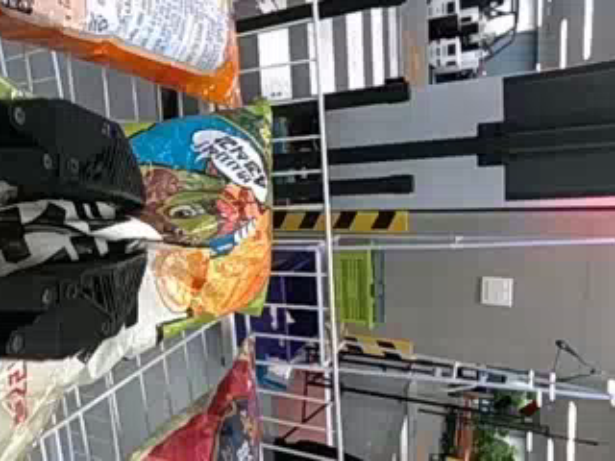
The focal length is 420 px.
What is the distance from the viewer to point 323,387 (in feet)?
8.46

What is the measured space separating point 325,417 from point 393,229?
1354 mm

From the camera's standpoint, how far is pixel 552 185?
113.9 cm

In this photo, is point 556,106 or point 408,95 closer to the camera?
point 556,106

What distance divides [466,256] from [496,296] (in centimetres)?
21.4

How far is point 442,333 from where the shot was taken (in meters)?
1.96

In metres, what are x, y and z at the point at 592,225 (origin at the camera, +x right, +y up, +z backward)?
(1.146, 0.019, -1.721)

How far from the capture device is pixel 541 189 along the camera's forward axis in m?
1.16

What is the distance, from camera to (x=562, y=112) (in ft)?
3.55

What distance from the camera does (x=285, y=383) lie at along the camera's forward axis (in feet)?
7.43

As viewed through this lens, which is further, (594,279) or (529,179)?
(594,279)

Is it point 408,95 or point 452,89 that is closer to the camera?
point 408,95

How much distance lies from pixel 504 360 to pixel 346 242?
0.86 metres

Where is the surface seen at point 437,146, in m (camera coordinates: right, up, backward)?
(0.345, 0.224, -1.131)

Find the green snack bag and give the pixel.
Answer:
(212, 206)

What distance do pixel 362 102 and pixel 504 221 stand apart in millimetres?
859

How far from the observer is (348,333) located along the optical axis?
6.958ft

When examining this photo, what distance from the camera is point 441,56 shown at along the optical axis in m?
8.62
